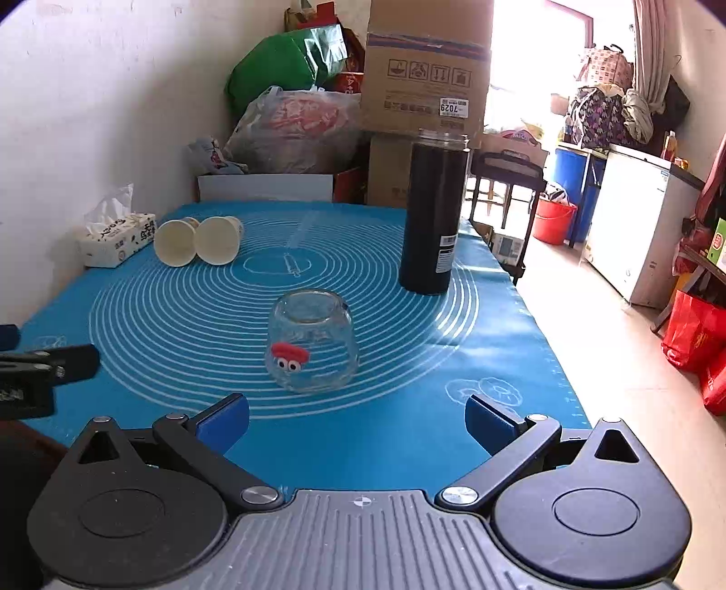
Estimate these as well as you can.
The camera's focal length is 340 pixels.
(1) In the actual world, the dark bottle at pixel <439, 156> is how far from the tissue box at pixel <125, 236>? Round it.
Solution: 48 centimetres
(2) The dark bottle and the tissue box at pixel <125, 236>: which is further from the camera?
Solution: the tissue box
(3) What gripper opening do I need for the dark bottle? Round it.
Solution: 6 centimetres
